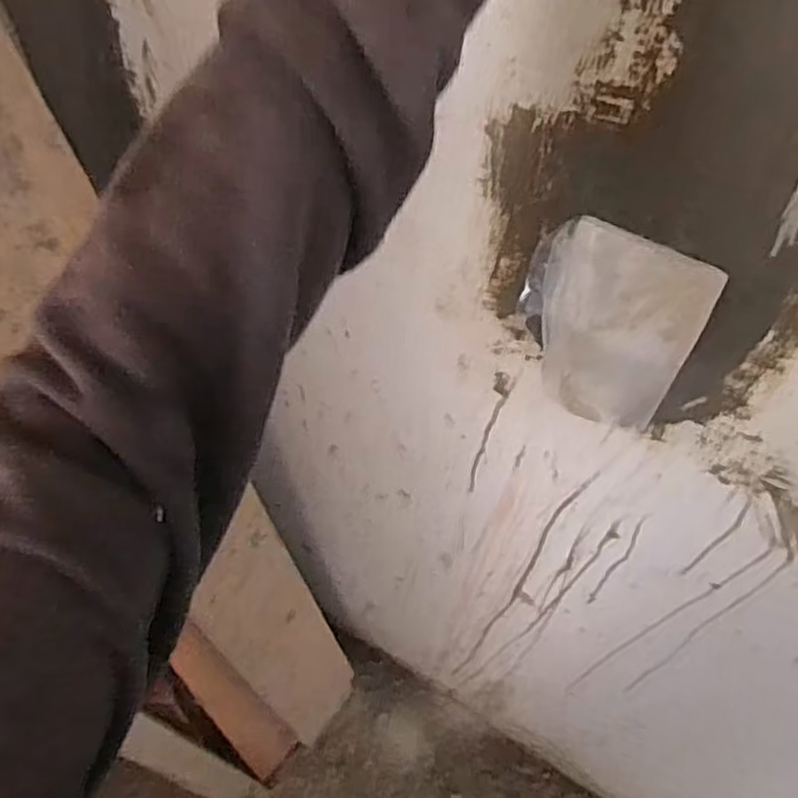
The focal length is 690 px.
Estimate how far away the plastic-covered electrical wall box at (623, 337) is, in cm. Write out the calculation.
Edge pixels: (644, 237), (572, 412)
Physical size ≈ 11.8 cm
Size in the image = √((644 - 572)² + (412 - 237)²) = 189 px
Depth = focal length × physical size / size in the image = 690 × 11.8 / 189 = 43.1 cm
